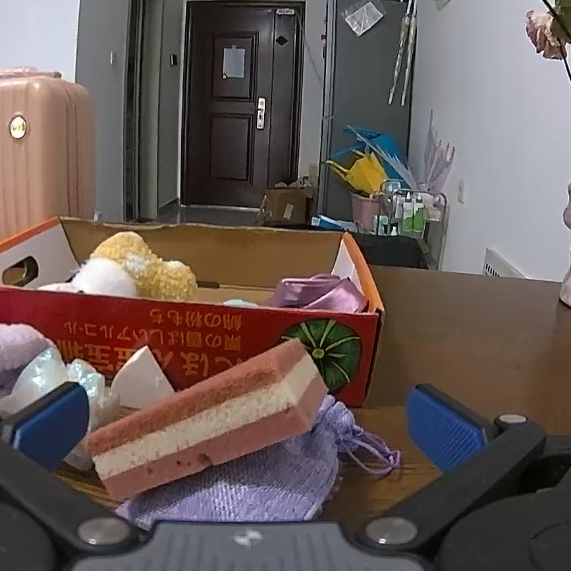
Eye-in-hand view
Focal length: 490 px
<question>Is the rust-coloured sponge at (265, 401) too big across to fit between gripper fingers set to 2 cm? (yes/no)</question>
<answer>yes</answer>
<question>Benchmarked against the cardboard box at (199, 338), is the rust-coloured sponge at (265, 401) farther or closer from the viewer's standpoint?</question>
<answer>closer</answer>
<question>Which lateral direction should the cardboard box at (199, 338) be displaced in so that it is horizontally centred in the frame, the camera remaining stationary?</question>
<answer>right</answer>
